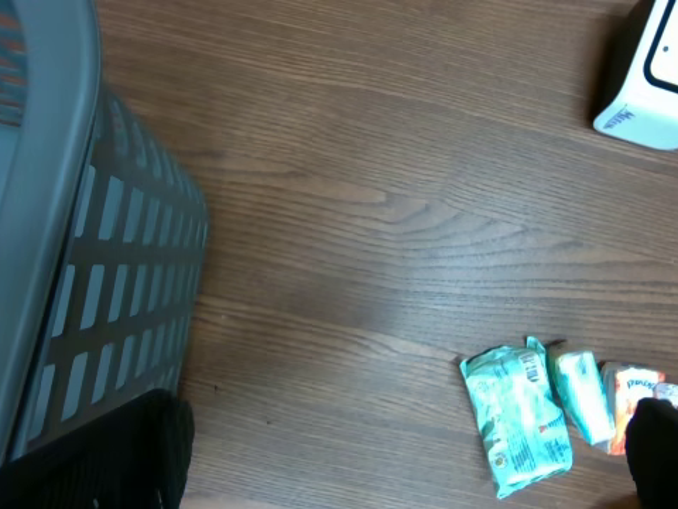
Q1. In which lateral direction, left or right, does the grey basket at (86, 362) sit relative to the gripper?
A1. Left

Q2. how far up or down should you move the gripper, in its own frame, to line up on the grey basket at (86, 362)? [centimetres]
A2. Down: 4.8 cm

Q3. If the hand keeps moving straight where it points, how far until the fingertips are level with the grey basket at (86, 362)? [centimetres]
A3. 7.6 cm

